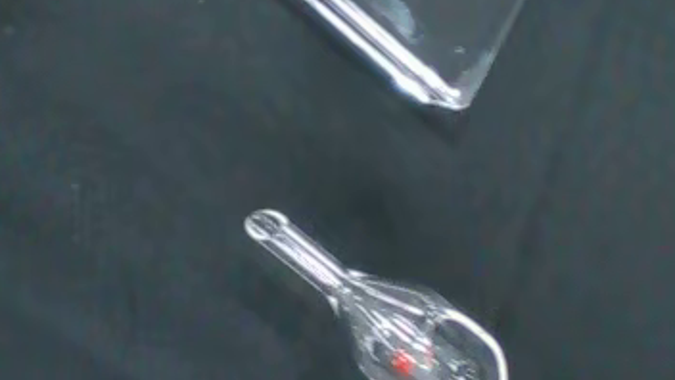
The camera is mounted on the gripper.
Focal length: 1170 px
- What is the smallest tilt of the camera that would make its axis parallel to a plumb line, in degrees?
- 37°.
